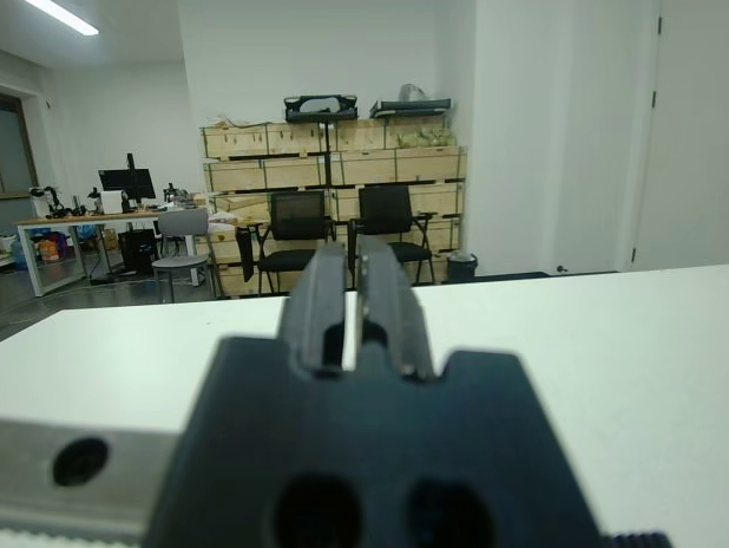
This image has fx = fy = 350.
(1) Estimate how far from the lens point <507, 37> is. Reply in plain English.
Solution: Close to 2.27 m.
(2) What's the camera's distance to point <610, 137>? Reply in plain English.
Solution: Approximately 2.39 m.
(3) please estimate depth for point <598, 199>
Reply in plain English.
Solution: 2.50 m from the camera.
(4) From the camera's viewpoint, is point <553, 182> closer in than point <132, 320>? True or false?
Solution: false
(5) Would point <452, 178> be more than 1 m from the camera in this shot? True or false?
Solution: true
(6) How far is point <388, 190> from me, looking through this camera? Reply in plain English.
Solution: Roughly 2.61 m.
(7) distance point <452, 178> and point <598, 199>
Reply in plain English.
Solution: Roughly 0.99 m in a straight line.
